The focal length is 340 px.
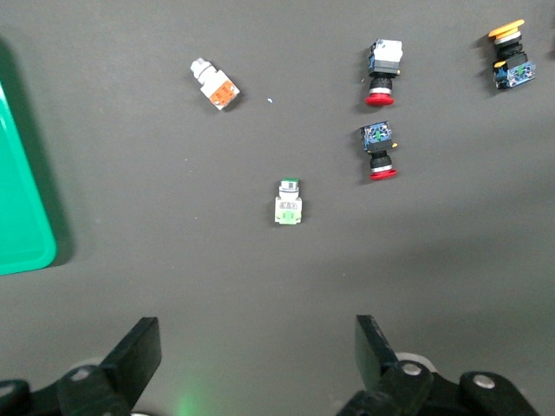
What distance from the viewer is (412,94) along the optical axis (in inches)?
18.26

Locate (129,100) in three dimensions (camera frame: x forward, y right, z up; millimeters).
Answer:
(460, -207, 154)

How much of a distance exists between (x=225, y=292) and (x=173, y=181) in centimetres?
19.0

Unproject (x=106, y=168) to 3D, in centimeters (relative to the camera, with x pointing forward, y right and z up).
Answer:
(48.1, -25.0, 6.2)

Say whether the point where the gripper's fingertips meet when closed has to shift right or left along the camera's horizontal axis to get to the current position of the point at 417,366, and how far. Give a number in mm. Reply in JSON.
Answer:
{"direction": "right", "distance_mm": 54}

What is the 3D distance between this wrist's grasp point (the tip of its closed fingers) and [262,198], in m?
0.344

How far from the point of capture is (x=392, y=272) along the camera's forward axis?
0.529 metres

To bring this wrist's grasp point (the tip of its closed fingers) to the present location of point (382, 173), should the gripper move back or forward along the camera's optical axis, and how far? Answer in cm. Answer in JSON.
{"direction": "forward", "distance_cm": 29.7}

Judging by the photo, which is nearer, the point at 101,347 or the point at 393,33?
the point at 393,33

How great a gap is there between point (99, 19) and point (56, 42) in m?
0.065

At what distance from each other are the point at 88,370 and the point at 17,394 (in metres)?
0.018

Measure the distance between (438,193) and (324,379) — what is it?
1.187 ft

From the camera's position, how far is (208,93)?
0.433 metres

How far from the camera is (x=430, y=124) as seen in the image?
47.4 cm

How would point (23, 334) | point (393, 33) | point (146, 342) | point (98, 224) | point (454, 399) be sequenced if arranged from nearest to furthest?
point (454, 399)
point (146, 342)
point (393, 33)
point (98, 224)
point (23, 334)

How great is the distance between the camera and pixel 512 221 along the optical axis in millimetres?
511

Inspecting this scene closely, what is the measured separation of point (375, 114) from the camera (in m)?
0.470

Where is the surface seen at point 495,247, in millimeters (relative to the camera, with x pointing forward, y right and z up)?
(521, 337, -56)

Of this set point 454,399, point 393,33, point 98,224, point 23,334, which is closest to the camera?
point 454,399

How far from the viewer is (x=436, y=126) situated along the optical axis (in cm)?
47.5

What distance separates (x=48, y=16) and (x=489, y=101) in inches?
23.73

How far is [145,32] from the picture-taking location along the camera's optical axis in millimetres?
440

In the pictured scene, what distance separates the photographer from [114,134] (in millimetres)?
471

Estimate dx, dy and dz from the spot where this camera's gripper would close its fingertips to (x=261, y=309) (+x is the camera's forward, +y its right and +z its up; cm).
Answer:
(37.7, -2.0, -9.6)

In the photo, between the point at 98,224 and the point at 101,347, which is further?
the point at 101,347

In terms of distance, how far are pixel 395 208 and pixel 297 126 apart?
0.189 metres
